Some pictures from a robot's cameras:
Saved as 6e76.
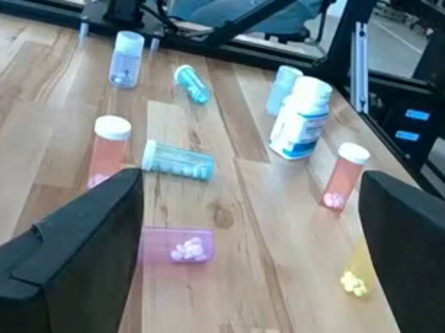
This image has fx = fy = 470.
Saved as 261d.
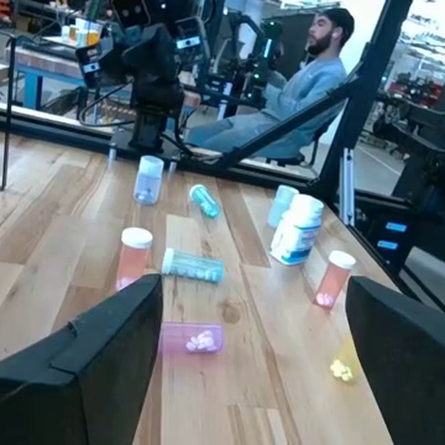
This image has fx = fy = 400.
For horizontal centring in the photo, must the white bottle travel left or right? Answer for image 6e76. left
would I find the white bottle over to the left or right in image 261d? right
